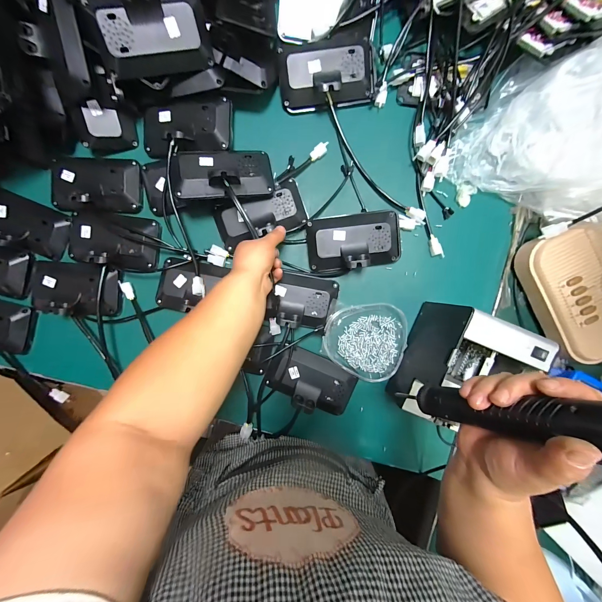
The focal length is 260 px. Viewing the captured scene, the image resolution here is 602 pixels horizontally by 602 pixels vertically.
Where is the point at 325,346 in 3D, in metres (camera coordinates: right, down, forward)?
(0.044, 0.082, 0.463)

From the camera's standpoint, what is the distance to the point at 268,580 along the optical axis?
0.603 ft

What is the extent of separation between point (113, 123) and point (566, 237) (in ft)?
2.575

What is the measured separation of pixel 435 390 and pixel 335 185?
0.371m

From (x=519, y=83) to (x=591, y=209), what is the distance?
0.241 metres

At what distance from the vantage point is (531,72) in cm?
42.7

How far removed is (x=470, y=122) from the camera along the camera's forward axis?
46.4 cm

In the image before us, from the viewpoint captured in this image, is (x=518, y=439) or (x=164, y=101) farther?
(x=164, y=101)

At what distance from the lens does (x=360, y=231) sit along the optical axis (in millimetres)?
448

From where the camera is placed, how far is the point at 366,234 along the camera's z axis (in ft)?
1.468

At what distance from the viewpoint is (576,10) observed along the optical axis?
39.5 centimetres

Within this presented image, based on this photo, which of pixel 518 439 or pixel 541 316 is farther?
pixel 541 316

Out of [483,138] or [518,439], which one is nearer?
[518,439]

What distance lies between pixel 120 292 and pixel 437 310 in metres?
0.560

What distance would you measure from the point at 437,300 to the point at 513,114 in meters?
0.320

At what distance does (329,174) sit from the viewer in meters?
0.472

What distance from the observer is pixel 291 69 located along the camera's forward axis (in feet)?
1.430

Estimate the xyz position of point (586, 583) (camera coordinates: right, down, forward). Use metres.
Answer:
(0.526, 0.521, 0.480)

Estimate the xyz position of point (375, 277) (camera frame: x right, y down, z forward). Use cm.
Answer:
(13.9, -4.4, 48.5)

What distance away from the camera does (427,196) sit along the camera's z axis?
0.470 metres

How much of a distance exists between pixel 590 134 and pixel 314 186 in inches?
15.63
